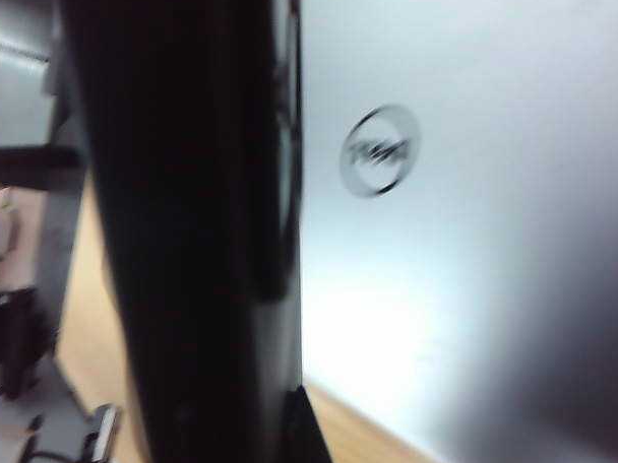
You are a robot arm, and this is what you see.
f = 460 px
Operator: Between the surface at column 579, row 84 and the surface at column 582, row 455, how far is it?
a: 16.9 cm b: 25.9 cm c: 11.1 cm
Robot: c: 11.1 cm
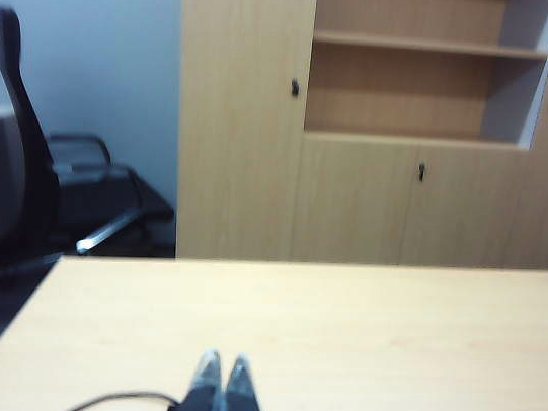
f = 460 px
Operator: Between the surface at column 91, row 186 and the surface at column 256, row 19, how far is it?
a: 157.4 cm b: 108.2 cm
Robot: b: 108.2 cm
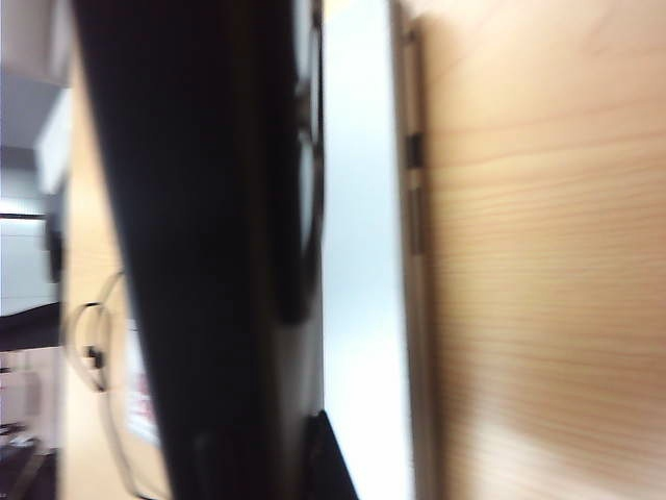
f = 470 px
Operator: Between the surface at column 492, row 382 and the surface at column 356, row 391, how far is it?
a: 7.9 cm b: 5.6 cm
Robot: b: 5.6 cm
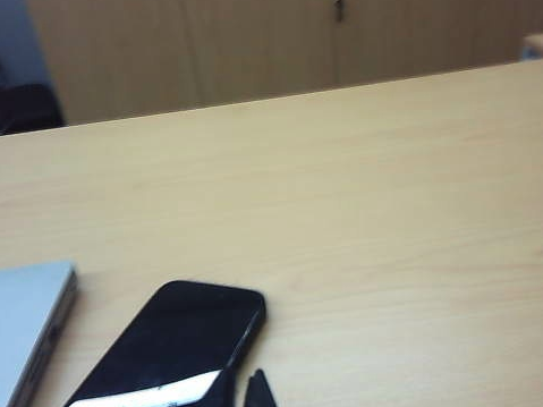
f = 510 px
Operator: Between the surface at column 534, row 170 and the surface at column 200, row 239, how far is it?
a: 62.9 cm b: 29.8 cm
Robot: b: 29.8 cm
